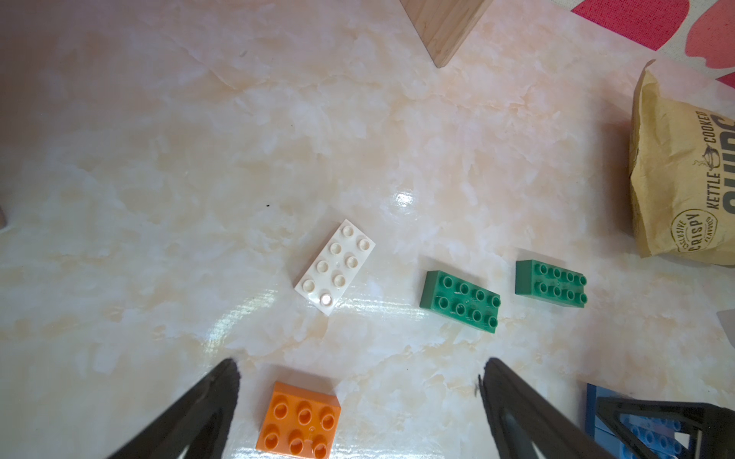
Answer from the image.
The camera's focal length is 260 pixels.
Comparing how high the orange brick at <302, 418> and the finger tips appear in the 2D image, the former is lower.
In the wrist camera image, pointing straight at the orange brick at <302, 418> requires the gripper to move down.
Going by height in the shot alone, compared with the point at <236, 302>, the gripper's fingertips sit lower.
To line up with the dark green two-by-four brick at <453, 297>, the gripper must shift right.
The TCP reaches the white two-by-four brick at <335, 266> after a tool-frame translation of 0.02 metres to the left, 0.03 metres down and 0.10 metres forward.
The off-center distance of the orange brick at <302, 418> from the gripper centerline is 0.04 metres to the left.
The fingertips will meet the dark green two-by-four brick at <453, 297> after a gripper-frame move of 0.08 metres to the right, 0.06 metres down and 0.11 metres forward.
